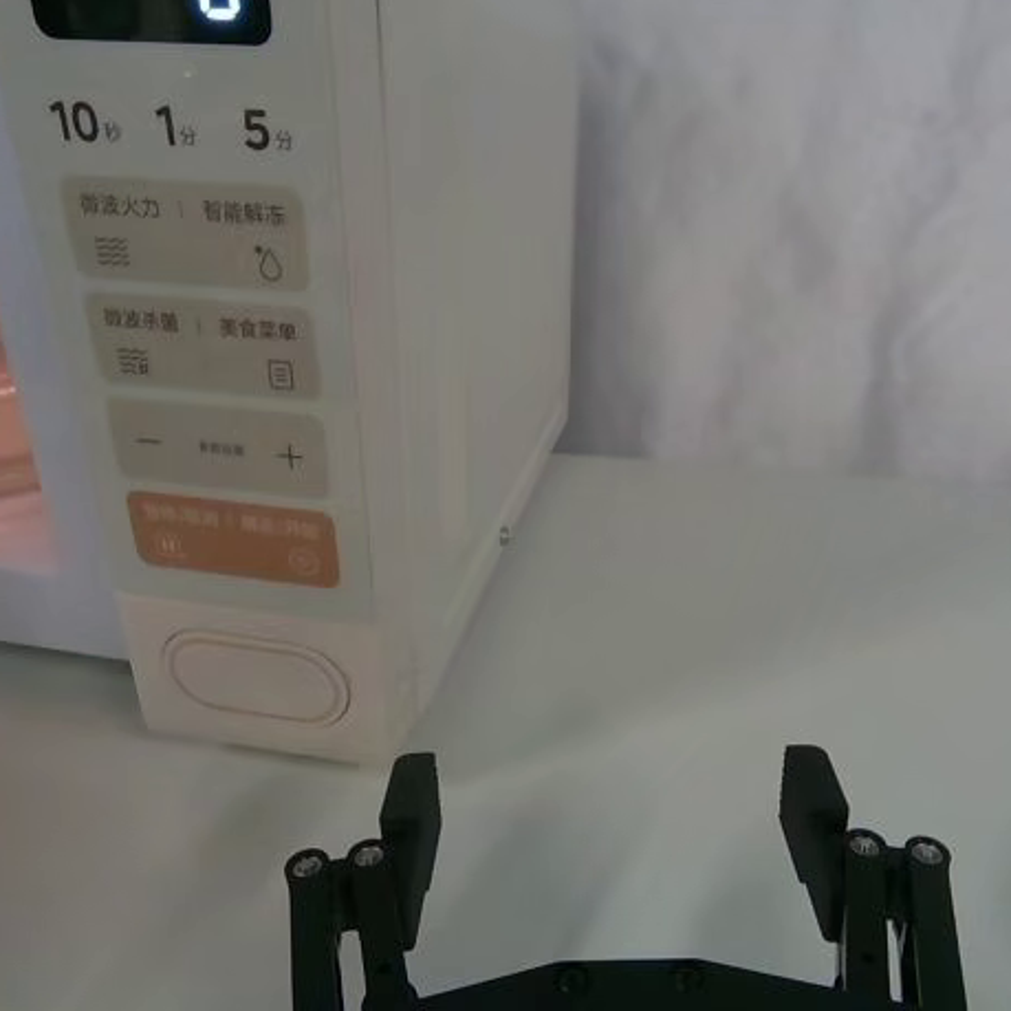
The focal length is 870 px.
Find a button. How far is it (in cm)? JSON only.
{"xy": [256, 683], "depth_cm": 25.1}
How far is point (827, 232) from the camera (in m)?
0.503
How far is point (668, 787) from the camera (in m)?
0.275
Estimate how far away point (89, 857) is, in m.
0.240
